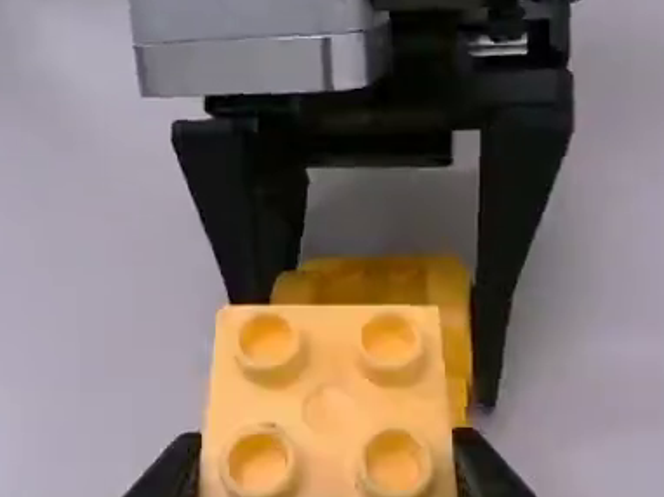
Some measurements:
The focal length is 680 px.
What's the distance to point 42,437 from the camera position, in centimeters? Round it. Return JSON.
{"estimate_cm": 21}
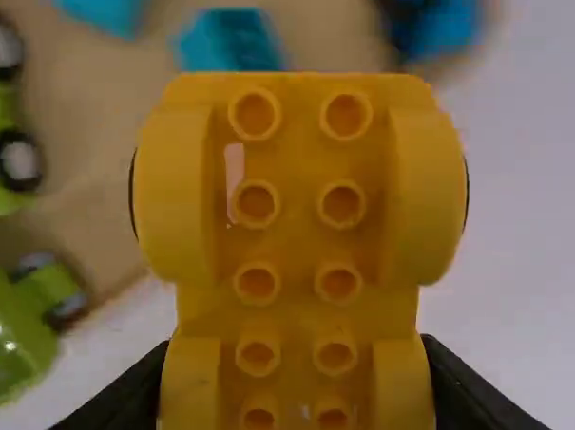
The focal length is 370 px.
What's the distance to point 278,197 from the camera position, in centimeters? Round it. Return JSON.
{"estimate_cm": 7}
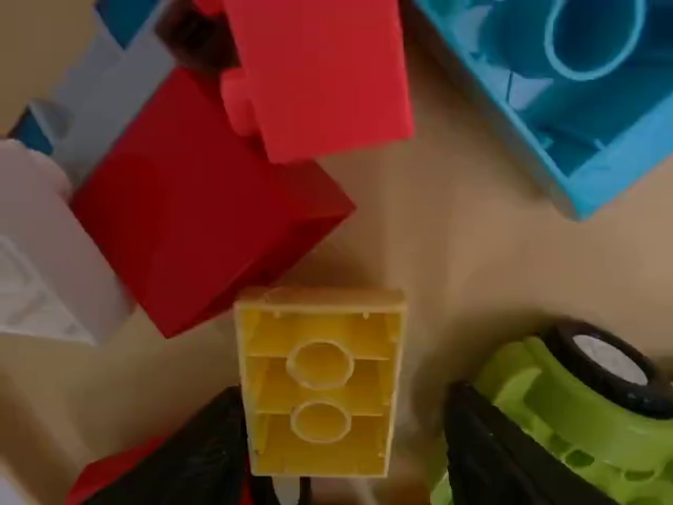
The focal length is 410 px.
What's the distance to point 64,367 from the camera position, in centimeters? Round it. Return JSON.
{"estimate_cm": 11}
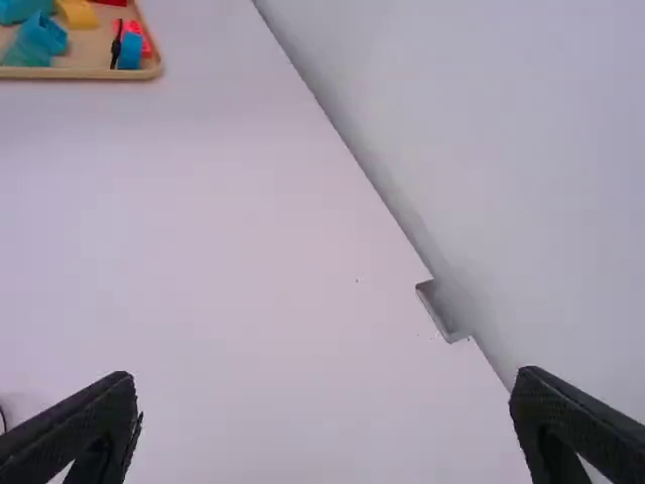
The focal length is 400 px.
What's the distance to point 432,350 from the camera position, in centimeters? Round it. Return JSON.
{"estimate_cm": 36}
